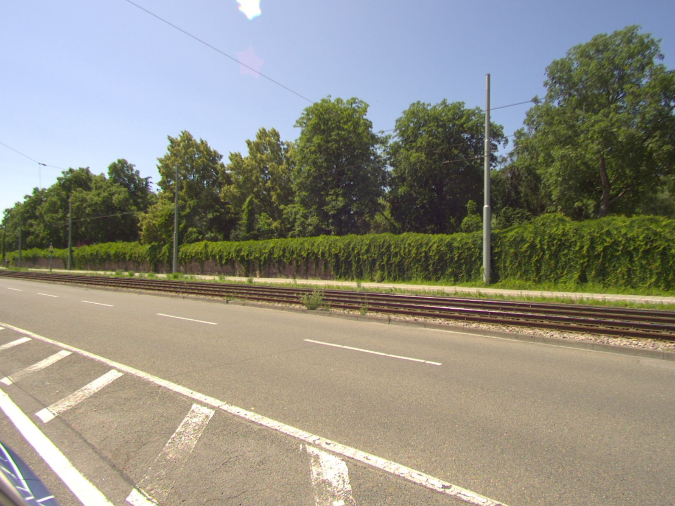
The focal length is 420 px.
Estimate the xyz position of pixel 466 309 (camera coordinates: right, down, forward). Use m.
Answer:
(4.25, 1.82, 13.82)

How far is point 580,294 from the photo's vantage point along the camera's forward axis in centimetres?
1712

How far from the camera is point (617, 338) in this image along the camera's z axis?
27.2 ft

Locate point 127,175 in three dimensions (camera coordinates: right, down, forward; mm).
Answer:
(-36426, -13107, 74412)

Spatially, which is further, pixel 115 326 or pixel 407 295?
pixel 407 295

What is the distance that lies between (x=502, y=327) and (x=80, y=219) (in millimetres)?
70688

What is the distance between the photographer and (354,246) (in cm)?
2698

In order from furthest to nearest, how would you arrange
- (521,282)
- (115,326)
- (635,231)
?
(521,282) > (635,231) > (115,326)

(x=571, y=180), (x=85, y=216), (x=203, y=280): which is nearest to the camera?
(x=571, y=180)

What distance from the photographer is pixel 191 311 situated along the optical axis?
12639 mm

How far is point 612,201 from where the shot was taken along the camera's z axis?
25.7 metres

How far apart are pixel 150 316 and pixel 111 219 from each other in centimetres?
5862

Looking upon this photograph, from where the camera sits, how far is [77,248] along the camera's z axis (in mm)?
73337

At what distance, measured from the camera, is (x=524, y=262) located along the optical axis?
19.9 m

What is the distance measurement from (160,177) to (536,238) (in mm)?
40156

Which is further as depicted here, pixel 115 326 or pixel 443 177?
pixel 443 177

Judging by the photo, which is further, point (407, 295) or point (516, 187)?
point (516, 187)

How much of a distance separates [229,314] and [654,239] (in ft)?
54.0

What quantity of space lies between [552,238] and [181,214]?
35641 mm

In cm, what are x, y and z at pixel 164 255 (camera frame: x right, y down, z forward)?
(-1778, 26, 4394)

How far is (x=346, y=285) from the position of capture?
2497 centimetres

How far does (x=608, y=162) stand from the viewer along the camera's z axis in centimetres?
2676

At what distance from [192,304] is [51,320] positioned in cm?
478
